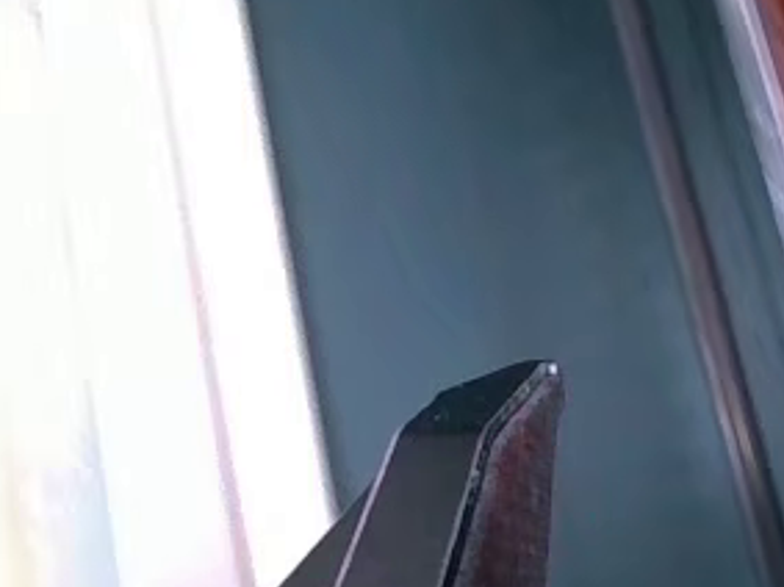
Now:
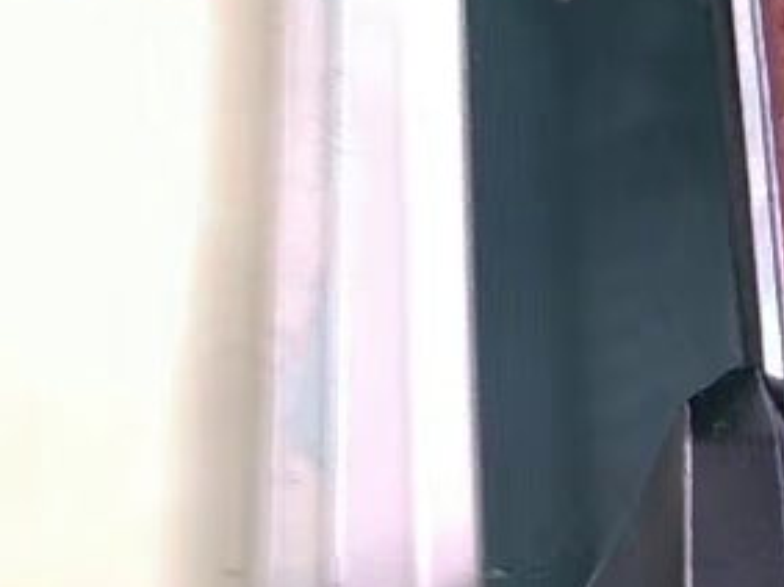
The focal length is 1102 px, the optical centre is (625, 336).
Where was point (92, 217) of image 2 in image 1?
out of view
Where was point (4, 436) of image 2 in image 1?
out of view
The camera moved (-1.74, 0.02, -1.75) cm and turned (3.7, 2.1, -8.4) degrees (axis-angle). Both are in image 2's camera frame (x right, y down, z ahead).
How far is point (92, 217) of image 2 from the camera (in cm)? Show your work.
Same point in image 1: out of view, so can't triangulate
Estimated depth ~ 14.7 cm
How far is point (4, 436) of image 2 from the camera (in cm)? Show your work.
Same point in image 1: out of view, so can't triangulate
Estimated depth ~ 13.0 cm
